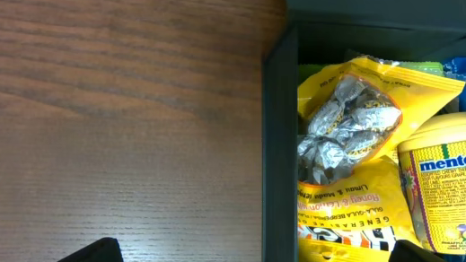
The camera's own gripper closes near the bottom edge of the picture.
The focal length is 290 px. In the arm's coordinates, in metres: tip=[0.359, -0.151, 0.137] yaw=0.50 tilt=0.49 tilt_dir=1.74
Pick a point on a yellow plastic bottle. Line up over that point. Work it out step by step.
Yellow plastic bottle: pixel (461, 222)
Going straight down, the gripper lands at: (220, 194)
Gap right in the image ≈ 0.149 m
Gap up in the image ≈ -0.009 m
Image right, in the arm's axes = (cos(yaw), sin(yaw)) = (cos(0.50), sin(0.50)) = (0.878, 0.479)
Image up, in the arm's axes = (-sin(yaw), cos(yaw)) = (-0.479, 0.878)
Move = gap right × image right + gap up × image up = 0.149 × (0.878, 0.479) + (-0.009) × (-0.479, 0.878) = (0.135, 0.063) m
New position = tip + move = (0.359, -0.151) + (0.135, 0.063) = (0.494, -0.088) m
Length of the move = √(0.135² + 0.063²) = 0.149 m
Lined up before the move (within 0.02 m)? 0.149 ≥ 0.02, so no
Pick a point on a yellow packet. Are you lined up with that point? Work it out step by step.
Yellow packet: pixel (355, 220)
Going straight down, the gripper lands at: (220, 194)
Gap right in the image ≈ 0.078 m
Gap up in the image ≈ -0.007 m
Image right, in the arm's axes = (cos(yaw), sin(yaw)) = (cos(0.50), sin(0.50)) = (0.878, 0.479)
Image up, in the arm's axes = (-sin(yaw), cos(yaw)) = (-0.479, 0.878)
Move = gap right × image right + gap up × image up = 0.078 × (0.878, 0.479) + (-0.007) × (-0.479, 0.878) = (0.072, 0.031) m
New position = tip + move = (0.359, -0.151) + (0.072, 0.031) = (0.431, -0.120) m
Length of the move = √(0.072² + 0.031²) = 0.078 m
Lined up (within 0.02 m)? 0.078 ≥ 0.02, so no
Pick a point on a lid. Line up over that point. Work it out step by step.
Lid: pixel (449, 128)
Going straight down, the gripper lands at: (220, 194)
Gap right in the image ≈ 0.146 m
Gap up in the image ≈ 0.052 m
Image right, in the arm's axes = (cos(yaw), sin(yaw)) = (cos(0.50), sin(0.50)) = (0.878, 0.479)
Image up, in the arm's axes = (-sin(yaw), cos(yaw)) = (-0.479, 0.878)
Move = gap right × image right + gap up × image up = 0.146 × (0.878, 0.479) + 0.052 × (-0.479, 0.878) = (0.103, 0.116) m
New position = tip + move = (0.359, -0.151) + (0.103, 0.116) = (0.462, -0.035) m
Length of the move = √(0.103² + 0.116²) = 0.155 m
Lined up before the move (within 0.02 m)? 0.155 ≥ 0.02, so no
